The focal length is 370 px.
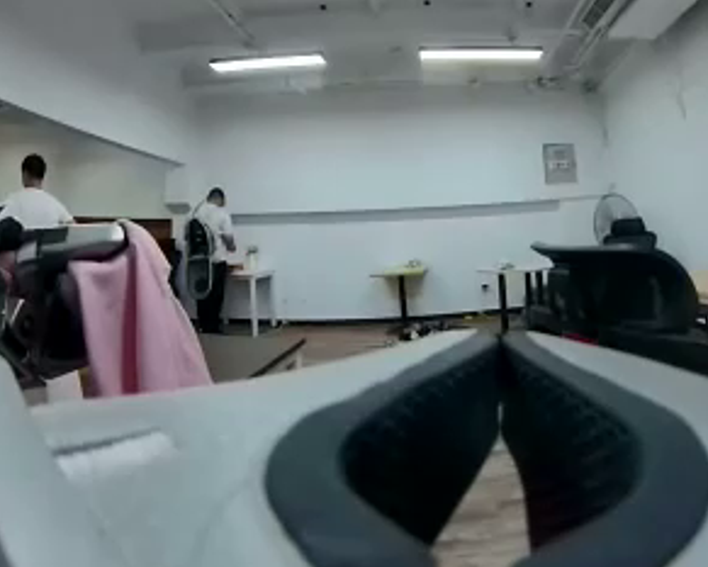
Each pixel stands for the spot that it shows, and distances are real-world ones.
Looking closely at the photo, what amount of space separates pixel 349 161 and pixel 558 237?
10.081 ft

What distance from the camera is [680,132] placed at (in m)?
2.292

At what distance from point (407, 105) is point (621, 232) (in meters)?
3.256

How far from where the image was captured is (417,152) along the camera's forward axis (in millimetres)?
4678

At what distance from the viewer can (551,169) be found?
4298 millimetres

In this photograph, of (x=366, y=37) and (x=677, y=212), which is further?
(x=366, y=37)

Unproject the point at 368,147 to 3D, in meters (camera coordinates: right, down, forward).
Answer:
(0.126, -1.794, 4.821)

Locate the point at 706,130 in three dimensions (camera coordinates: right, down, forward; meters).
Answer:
(2.893, -1.098, 1.908)

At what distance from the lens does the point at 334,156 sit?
4957mm

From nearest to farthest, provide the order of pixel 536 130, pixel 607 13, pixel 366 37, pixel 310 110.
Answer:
pixel 607 13 < pixel 366 37 < pixel 536 130 < pixel 310 110

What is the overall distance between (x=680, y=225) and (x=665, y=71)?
5.398ft

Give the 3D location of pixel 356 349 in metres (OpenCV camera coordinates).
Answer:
(0.016, 0.711, 4.298)

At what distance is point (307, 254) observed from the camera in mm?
5302

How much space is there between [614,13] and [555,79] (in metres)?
1.981

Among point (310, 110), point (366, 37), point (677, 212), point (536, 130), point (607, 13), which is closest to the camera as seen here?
point (607, 13)

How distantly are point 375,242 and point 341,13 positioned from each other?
2894 millimetres

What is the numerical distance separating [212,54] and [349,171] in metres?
2.328

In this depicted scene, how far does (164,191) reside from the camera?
5.534 m

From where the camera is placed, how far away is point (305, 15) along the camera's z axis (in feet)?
11.474

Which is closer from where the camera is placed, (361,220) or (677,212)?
(677,212)

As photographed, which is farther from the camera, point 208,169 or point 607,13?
point 208,169

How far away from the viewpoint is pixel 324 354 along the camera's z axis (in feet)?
13.967

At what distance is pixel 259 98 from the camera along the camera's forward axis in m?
5.108
